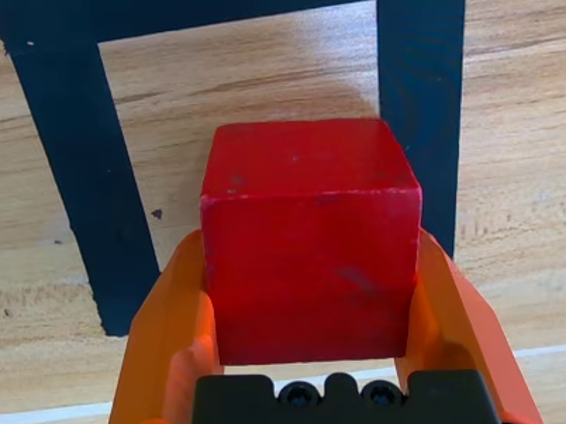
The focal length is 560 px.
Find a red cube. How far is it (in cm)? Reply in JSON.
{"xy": [313, 203], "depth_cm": 9.9}
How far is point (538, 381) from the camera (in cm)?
18.0
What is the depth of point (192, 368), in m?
0.096
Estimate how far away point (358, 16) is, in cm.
12.2
